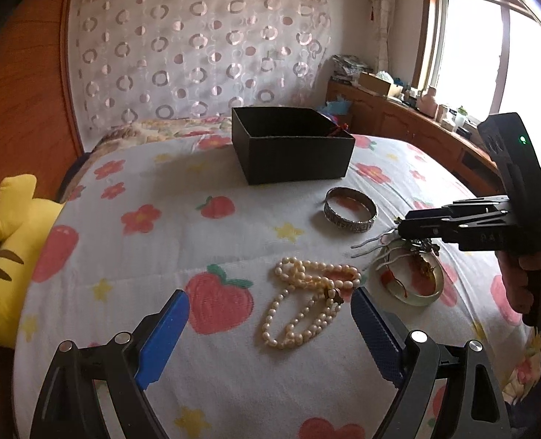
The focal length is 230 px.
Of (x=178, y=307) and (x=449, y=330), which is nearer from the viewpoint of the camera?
(x=178, y=307)

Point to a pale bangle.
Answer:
[405, 285]

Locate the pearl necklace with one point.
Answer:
(309, 299)

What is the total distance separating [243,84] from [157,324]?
2.12 meters

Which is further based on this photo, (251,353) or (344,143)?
(344,143)

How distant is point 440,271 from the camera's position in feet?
0.54

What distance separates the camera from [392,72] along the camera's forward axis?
1.59 m

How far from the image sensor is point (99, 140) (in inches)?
61.29

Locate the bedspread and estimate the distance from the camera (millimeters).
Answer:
(169, 215), 202 millimeters

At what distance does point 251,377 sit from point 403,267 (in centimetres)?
15.6

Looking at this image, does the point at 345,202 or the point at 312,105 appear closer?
the point at 345,202

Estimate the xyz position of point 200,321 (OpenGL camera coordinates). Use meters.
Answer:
(-0.045, -0.065, -0.130)

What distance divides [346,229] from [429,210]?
9.5 centimetres

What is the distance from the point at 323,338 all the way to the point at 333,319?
0.051 feet

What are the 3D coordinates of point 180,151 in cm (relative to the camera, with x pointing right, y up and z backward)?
(-13.5, 10.3, -30.9)

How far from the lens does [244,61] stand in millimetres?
1618

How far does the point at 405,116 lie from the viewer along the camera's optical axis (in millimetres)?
1271

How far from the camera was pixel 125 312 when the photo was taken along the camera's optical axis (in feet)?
0.41

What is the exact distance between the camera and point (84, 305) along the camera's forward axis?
0.393 ft

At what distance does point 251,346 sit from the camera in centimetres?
12.1
